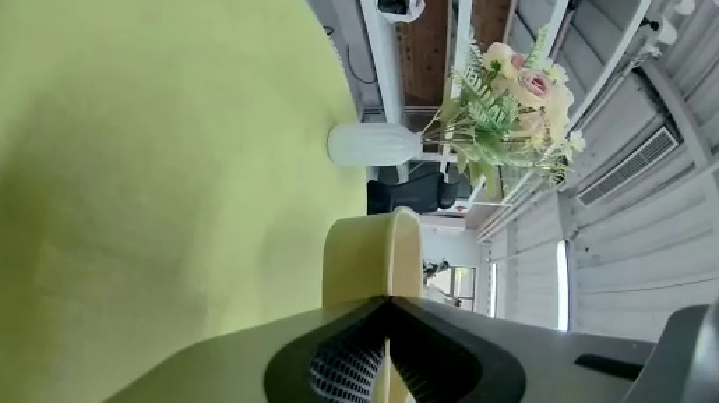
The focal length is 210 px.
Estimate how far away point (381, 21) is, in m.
0.926
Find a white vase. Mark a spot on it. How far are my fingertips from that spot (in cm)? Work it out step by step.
Where the fingertips would meet: pixel (398, 296), depth ~ 11.0 cm
White vase: pixel (352, 144), depth ~ 28.2 cm
Forward = object depth - fingertip depth = 28.2 - 11.0 = 17.2 cm
Right of the fingertips ~ -5.1 cm
Down from the fingertips ~ -12.9 cm
Distance = sqrt(forward**2 + right**2 + down**2) = sqrt(17.2**2 + (-5.1)**2 + (-12.9)**2) = 22.1 cm
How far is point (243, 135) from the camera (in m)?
0.150
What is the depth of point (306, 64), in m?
0.218
